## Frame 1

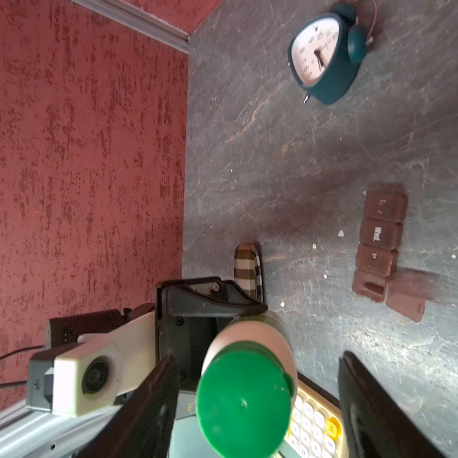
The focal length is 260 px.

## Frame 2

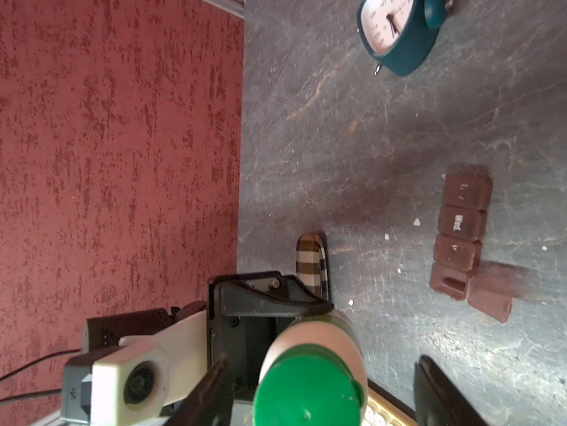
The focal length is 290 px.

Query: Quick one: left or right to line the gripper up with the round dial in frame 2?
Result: right
